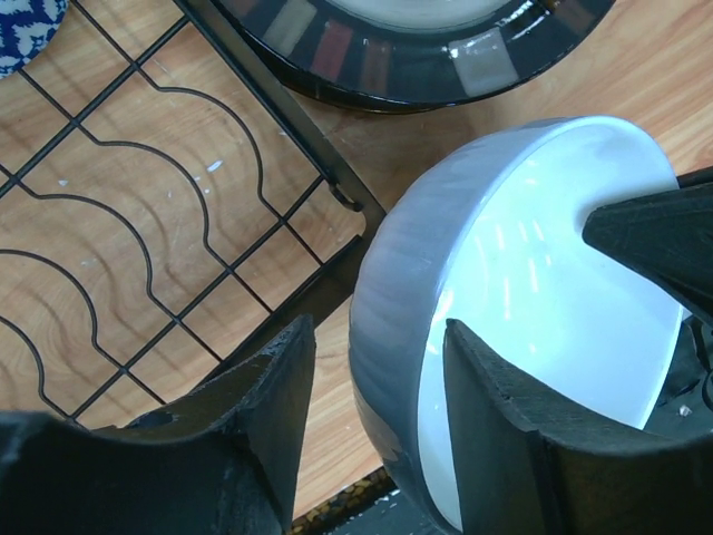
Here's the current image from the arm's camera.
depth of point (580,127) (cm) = 12.0
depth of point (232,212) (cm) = 25.7
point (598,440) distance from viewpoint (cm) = 6.1
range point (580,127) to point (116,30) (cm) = 21.2
